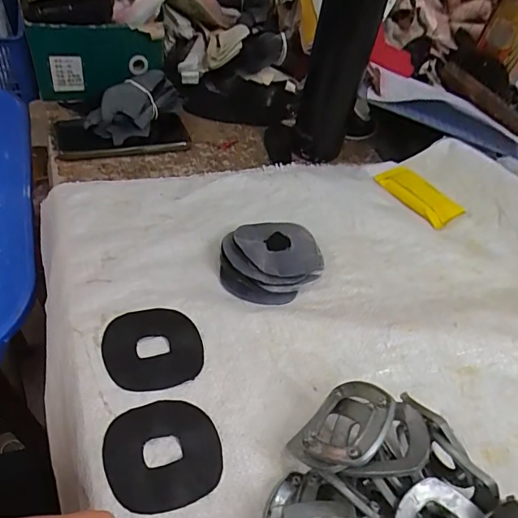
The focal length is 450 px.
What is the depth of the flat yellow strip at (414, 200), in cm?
52.7
